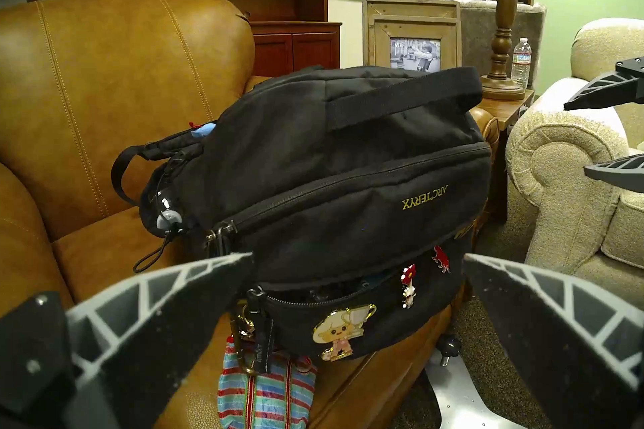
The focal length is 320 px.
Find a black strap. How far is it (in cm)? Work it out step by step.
Pixel: (458, 84)
Endpoints: (326, 108), (481, 87)
Apparent span = sqrt((481 - 326)^2 + (108 - 87)^2) = 156 px
True span ≈ 11.3 cm
Depth = focal length * true span / apparent span = 320 * 11.3 / 156 = 23.2 cm
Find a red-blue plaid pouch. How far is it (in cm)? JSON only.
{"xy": [262, 409], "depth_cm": 25.2}
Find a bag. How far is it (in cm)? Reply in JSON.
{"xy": [348, 176], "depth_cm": 22.2}
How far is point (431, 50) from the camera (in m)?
1.01
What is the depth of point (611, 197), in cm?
65.4
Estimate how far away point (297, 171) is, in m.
0.21
